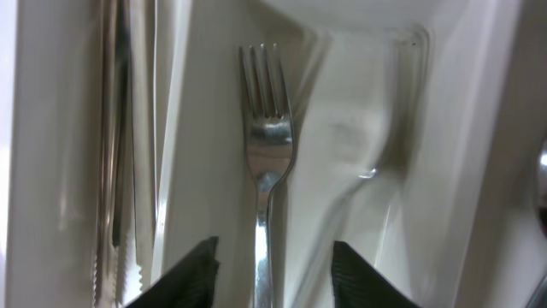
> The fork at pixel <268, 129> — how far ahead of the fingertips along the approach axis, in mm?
61 mm ahead.
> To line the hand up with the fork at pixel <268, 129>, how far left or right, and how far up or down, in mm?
Go 1 mm left and 24 mm up.
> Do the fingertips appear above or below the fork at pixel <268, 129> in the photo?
In the photo, the fingertips are below the fork at pixel <268, 129>.
